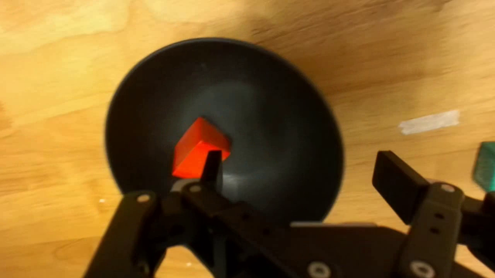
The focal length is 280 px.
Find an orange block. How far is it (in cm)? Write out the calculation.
Position in the image: (203, 139)
Endpoints: (178, 177), (218, 130)
Size in pixels = sqrt((218 - 178)**2 + (177 - 130)**2) = 62 px
Physical size ~ 5.2 cm
Distance = focal length * physical size / size in pixels = 280 * 5.2 / 62 = 23.5 cm
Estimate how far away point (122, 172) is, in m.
0.227
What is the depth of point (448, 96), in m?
0.213
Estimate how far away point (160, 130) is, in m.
0.246
